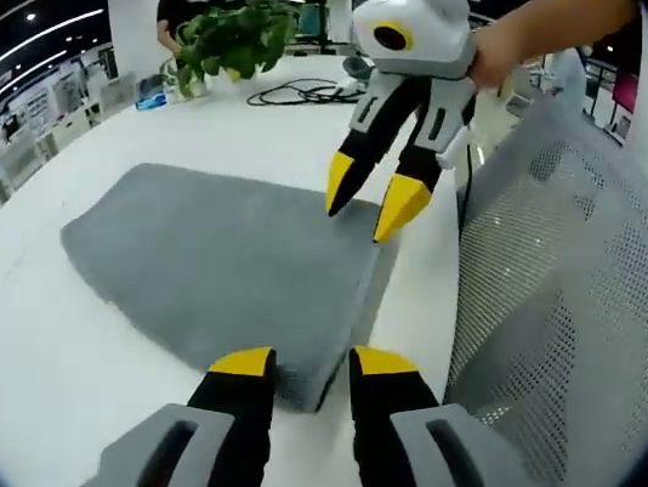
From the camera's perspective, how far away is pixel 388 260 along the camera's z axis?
213 millimetres

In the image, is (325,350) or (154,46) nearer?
(325,350)

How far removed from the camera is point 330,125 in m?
0.417

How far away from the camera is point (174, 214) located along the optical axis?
0.242 metres

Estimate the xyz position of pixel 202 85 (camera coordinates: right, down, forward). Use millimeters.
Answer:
(-374, -478, 614)

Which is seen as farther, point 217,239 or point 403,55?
point 217,239

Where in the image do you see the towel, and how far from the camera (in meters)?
(228, 264), 0.198 meters

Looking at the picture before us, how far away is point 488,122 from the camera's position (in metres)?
2.832

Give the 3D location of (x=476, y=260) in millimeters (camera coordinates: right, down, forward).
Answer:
(133, 16, 197)

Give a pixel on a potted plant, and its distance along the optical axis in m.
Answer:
(232, 40), 0.456 m

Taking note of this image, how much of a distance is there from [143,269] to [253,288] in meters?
0.111

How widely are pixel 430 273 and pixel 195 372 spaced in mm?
195

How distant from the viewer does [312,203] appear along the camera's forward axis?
0.249m

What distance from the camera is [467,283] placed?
191 mm

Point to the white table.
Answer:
(40,363)

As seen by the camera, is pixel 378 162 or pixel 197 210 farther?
pixel 197 210

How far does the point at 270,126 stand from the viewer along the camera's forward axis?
0.419 meters

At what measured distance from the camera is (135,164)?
0.353 m

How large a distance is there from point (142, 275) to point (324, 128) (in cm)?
35.8

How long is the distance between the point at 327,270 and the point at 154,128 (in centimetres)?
58.9
